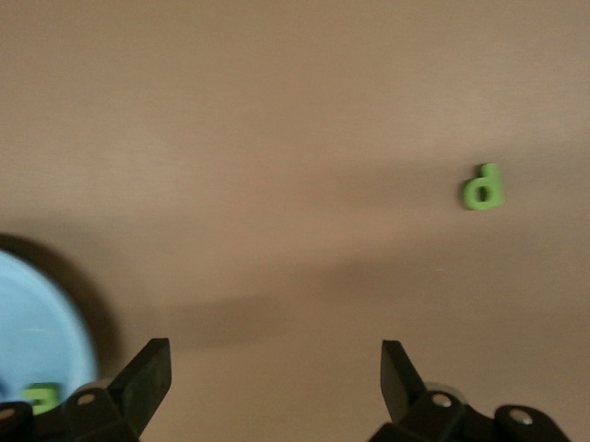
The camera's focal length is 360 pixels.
In the wrist camera image, the vertical offset of the blue plate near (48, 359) from the gripper's pointing line is 5 centimeters down.
To line the gripper up with the small green letter near (482, 192), it needs to move 15 centimeters right.
From the hand camera's perspective, the small green letter near (482, 192) is offset from the gripper centerline by 8 centimeters up.
The approach-axis offset between the TCP and the blue plate is 11 centimeters.
